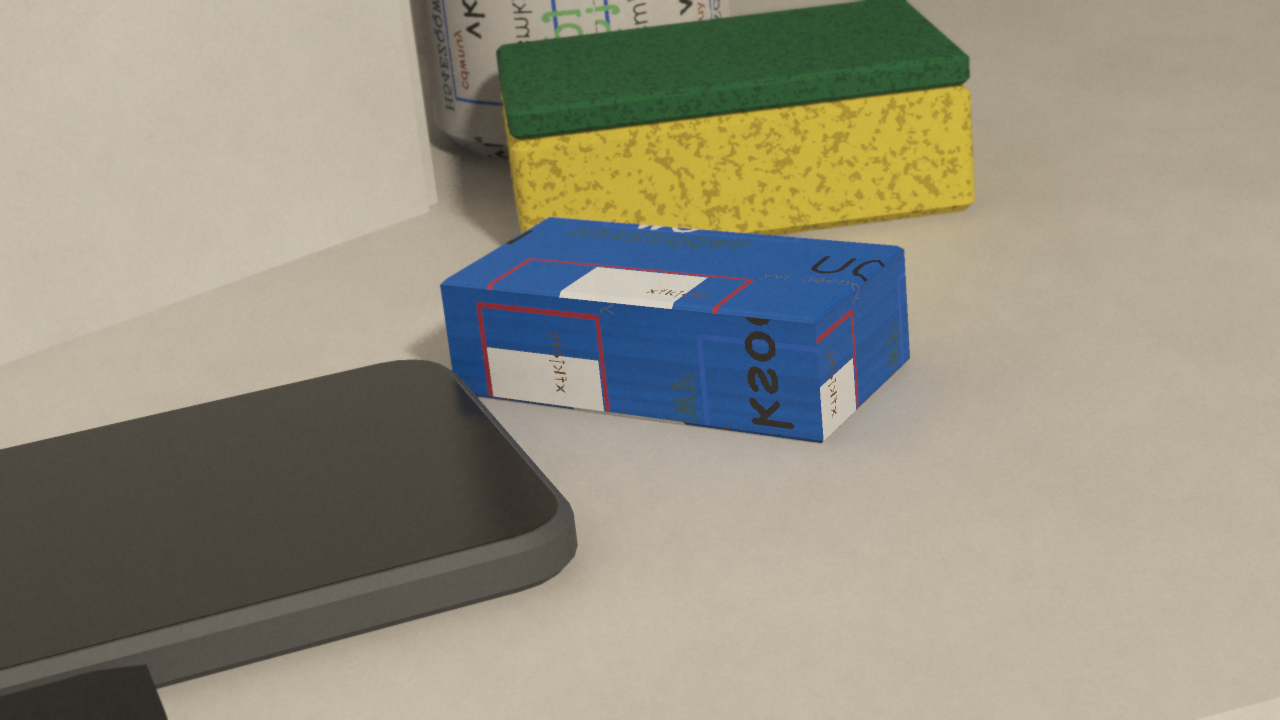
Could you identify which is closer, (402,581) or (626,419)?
(402,581)

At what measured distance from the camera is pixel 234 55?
40.2 cm

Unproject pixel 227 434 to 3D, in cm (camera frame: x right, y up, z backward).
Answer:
(-6.4, -1.2, -31.8)

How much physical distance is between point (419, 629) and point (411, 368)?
7.4 centimetres

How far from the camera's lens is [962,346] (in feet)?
1.13

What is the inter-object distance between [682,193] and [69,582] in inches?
6.37

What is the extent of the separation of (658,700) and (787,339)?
0.08m

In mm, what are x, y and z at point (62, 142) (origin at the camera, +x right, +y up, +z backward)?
(-107, 40, -381)

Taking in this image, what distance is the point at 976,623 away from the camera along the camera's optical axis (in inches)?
10.17

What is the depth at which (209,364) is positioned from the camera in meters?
0.37

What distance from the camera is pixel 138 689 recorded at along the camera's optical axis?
0.24 m

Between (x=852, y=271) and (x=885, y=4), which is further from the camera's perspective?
(x=885, y=4)

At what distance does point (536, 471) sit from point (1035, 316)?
0.340 feet

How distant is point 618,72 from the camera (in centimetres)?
40.9

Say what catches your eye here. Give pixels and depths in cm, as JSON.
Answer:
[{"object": "sponge", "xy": [743, 121], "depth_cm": 39.5}]

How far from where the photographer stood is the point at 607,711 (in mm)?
248

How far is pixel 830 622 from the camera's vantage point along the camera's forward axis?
0.860 ft

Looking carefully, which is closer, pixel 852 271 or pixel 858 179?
pixel 852 271
